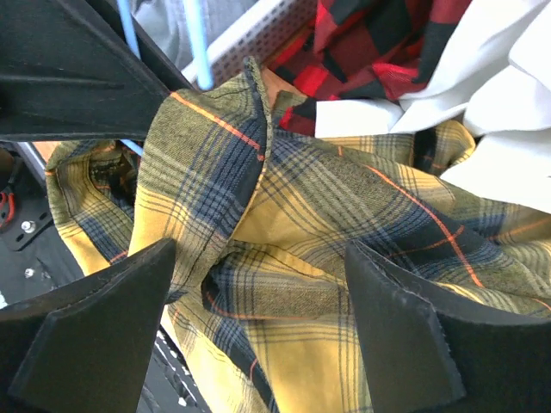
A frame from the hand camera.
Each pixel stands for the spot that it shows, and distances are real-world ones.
The distance separating point (320, 332) and point (54, 17) is roughly six inches.
The distance separating the plaid shirt located at (327, 232) and point (290, 123) is roughly eight inches.
The distance separating point (380, 309) and point (232, 277) is roughly three inches.
The distance separating point (415, 333) and point (223, 50) is roughly eleven inches.
Of the plaid shirt located at (327, 232) and point (290, 123), the shallower in depth is the plaid shirt located at (327, 232).
Of point (223, 50) and point (415, 333), the camera is farther from point (223, 50).
Seen from the camera, point (232, 277) lies at a depth of six inches.
